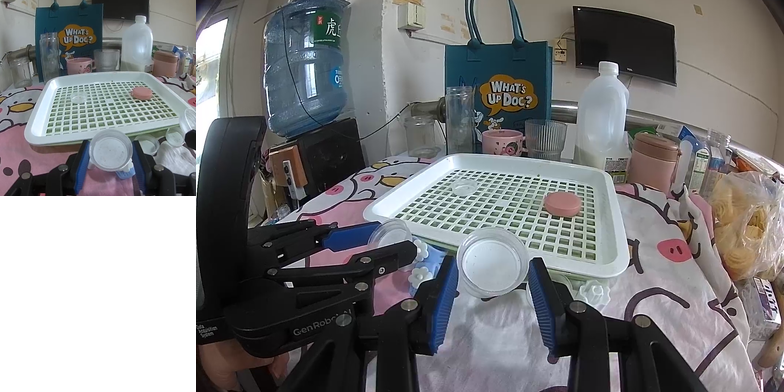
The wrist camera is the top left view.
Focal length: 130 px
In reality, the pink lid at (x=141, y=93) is 5 centimetres wide.
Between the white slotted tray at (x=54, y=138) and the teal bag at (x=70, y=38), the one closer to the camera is the white slotted tray.
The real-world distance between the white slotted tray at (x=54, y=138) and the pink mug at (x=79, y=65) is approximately 28 centimetres.
